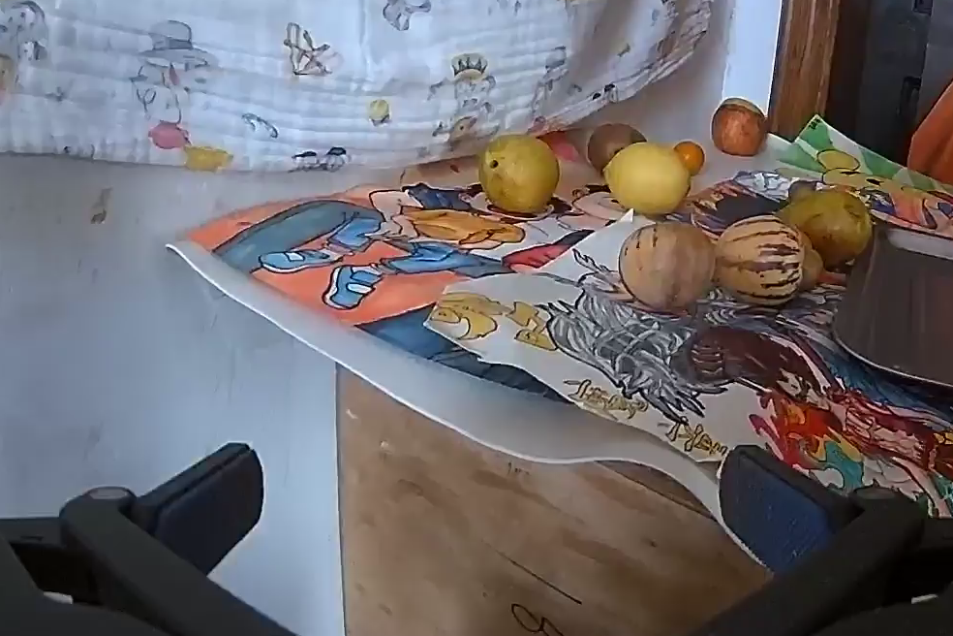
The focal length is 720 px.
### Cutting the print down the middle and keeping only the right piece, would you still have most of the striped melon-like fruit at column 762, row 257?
yes

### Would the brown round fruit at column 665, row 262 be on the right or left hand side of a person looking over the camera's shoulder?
right

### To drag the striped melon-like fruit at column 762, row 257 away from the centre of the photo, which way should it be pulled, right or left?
right

